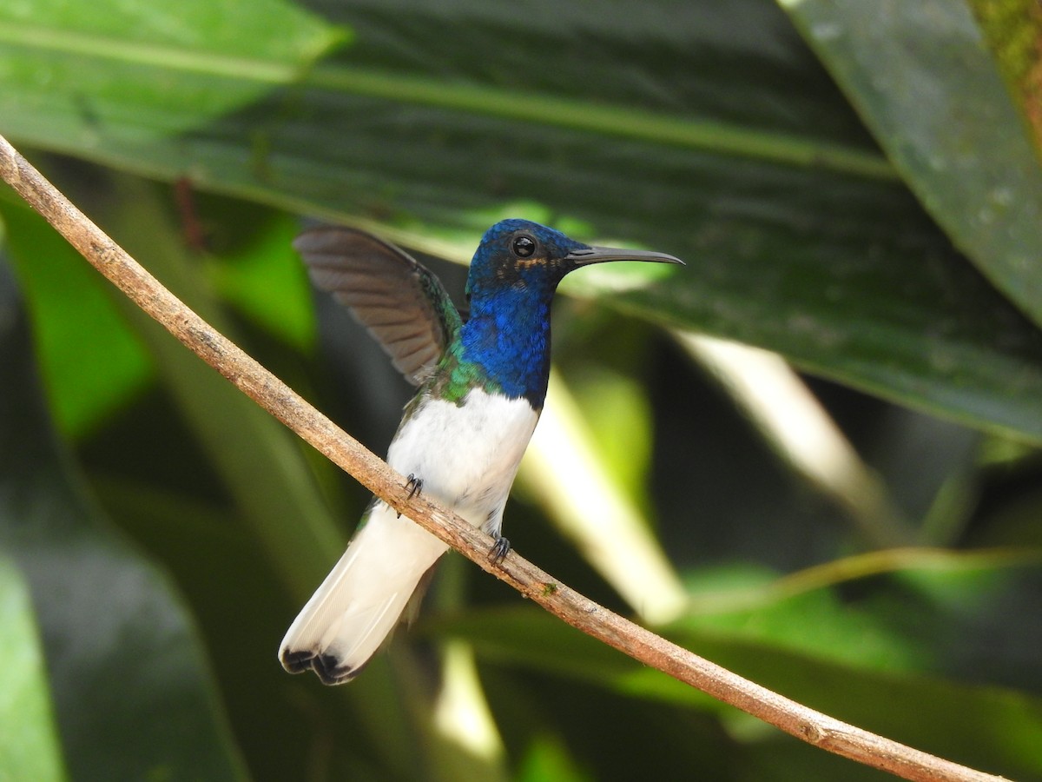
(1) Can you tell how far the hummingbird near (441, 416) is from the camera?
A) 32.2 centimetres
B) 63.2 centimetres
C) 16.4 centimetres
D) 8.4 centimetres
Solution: A
